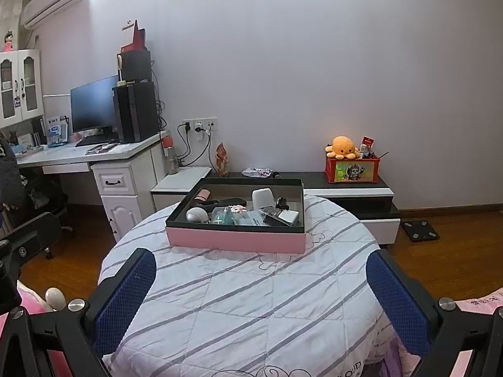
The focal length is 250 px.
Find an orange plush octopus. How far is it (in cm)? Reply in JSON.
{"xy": [342, 148], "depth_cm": 146.1}
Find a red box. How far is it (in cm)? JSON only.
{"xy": [358, 170], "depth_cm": 148.9}
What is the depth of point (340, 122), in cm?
160.0
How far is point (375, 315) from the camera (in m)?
0.310
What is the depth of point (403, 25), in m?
1.288
